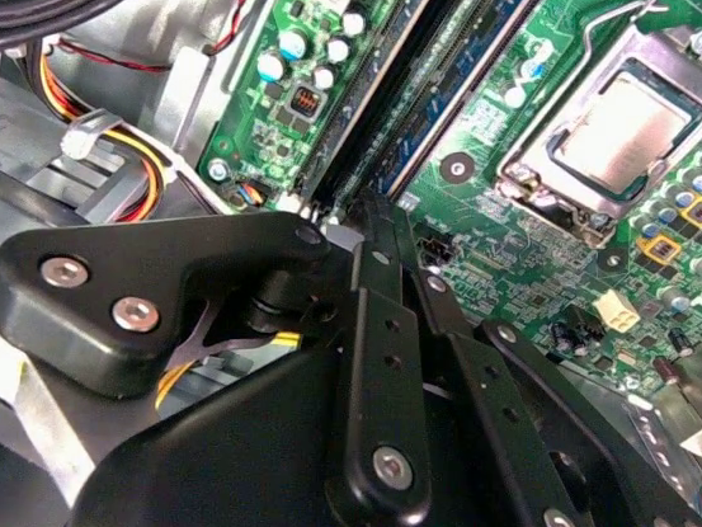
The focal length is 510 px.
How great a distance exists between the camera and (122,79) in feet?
0.58

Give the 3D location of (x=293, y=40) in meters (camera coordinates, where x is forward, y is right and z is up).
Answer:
(0.148, -0.017, 0.067)

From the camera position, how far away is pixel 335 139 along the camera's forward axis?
0.15 metres

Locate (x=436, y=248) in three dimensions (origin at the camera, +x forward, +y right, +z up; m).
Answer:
(0.192, 0.032, 0.006)

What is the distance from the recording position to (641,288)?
206 millimetres

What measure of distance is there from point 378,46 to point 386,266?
68 millimetres

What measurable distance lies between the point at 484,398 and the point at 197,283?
0.183 ft

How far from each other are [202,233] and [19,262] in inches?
1.34

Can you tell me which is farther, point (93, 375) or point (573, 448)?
point (573, 448)

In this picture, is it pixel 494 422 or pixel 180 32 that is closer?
pixel 494 422

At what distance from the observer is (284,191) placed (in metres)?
0.18

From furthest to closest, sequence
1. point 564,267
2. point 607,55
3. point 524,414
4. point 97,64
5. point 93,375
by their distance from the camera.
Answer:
point 564,267, point 97,64, point 607,55, point 524,414, point 93,375

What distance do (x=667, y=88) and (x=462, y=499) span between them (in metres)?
0.15

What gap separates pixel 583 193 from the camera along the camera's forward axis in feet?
0.58

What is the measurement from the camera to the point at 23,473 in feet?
0.56

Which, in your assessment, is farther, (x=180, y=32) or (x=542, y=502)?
(x=180, y=32)

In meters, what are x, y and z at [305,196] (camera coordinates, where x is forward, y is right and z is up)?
(0.169, -0.015, 0.023)

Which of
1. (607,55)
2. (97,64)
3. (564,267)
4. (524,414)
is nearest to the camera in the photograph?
(524,414)

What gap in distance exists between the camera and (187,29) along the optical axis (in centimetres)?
16.7

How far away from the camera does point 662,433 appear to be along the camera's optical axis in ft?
0.77

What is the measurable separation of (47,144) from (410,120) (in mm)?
115

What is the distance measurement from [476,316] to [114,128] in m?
0.15

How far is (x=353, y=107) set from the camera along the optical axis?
0.488 ft
